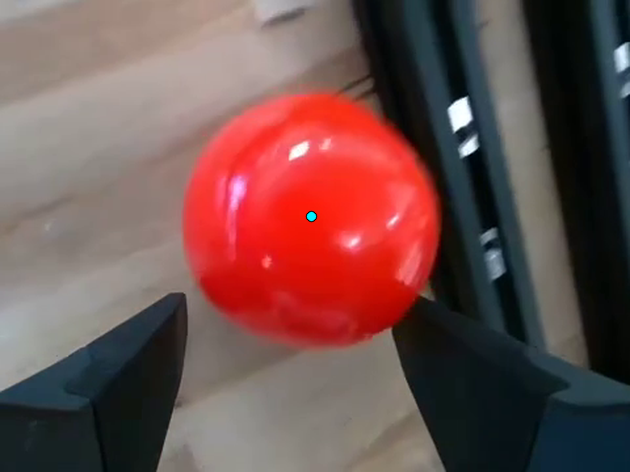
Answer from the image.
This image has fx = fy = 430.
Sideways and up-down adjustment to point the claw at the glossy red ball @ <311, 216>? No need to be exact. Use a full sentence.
The horizontal and vertical correction to target the glossy red ball @ <311, 216> is 0 cm right and 3 cm up.
